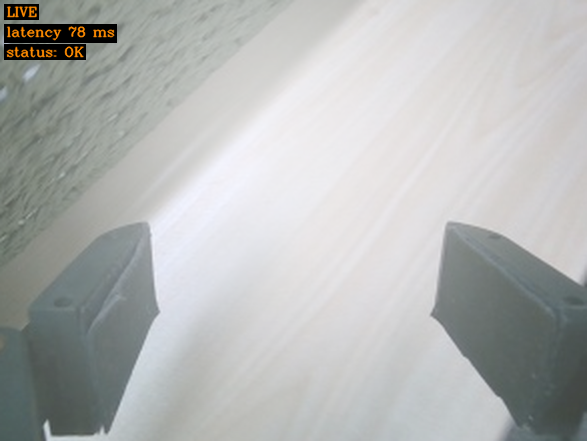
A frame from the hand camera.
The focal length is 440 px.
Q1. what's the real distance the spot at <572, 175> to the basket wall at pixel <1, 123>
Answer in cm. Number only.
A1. 23.5

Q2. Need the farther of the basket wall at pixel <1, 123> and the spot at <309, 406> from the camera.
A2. spot at <309, 406>

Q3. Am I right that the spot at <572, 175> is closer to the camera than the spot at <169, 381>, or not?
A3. No.

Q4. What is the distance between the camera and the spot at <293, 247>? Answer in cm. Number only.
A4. 17.5

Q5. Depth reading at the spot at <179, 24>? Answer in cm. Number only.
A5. 14.7

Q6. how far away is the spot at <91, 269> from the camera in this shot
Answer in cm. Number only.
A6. 7.5

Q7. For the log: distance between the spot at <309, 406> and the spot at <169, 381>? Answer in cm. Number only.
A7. 5.1

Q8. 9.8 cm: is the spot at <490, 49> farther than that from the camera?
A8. Yes.

